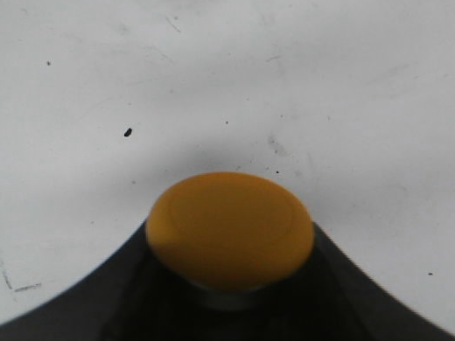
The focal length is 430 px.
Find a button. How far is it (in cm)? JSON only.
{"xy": [231, 232], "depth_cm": 9.6}
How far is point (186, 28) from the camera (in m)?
0.25
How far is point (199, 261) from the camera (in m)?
0.09
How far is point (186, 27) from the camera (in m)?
0.25
